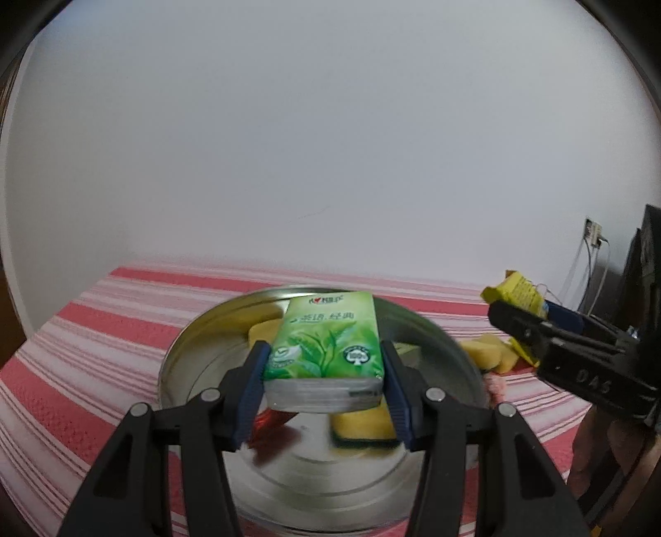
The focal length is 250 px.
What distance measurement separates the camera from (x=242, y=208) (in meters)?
0.484

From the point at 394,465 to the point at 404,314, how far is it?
170mm

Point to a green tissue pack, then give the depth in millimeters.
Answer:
[326,338], 119 millimeters

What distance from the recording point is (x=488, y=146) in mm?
427

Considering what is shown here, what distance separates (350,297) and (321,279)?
361 mm

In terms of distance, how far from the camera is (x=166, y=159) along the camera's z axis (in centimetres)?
42.7

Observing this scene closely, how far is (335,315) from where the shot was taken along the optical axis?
0.135m

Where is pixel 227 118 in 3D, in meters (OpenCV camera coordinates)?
(-0.193, -0.330, 0.403)

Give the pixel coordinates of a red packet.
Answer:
[269,421]

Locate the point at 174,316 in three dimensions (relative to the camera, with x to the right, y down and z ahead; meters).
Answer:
(-0.222, 0.049, 0.330)

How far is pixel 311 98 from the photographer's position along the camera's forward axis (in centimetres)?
39.4

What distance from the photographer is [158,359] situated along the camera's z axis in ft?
0.797

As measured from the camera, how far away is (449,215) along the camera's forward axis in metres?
0.499

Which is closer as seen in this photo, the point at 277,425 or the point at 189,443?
the point at 189,443

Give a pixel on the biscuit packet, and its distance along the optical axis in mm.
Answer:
[514, 291], 146 mm

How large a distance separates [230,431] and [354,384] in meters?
0.053

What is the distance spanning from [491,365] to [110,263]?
847 mm

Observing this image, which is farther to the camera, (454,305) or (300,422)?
(454,305)

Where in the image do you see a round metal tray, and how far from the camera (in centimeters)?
(198,355), 22.0 centimeters

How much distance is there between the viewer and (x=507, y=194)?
477 millimetres

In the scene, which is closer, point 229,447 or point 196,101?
point 229,447
